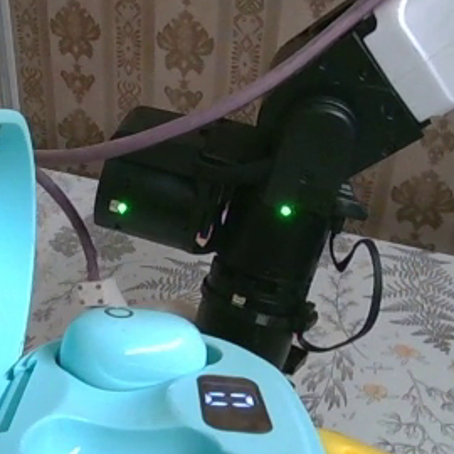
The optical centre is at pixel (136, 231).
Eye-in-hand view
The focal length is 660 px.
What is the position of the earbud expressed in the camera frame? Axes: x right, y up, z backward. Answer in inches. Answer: (-0.1, -0.6, -3.4)
